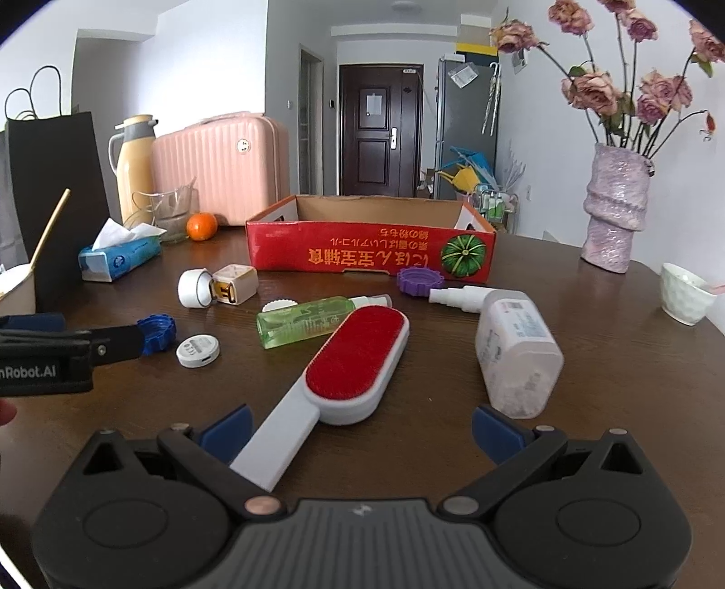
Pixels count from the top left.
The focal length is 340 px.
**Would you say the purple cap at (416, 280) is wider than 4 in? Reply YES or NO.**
NO.

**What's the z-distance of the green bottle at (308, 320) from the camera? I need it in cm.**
Roughly 29.4 cm.

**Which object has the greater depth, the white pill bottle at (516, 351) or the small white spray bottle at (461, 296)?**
The small white spray bottle.

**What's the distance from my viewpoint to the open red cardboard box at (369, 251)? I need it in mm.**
Roughly 418 mm.

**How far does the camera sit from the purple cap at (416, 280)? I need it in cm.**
Roughly 37.5 cm.

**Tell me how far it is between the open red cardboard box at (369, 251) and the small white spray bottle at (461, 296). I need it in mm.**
Roughly 135 mm.

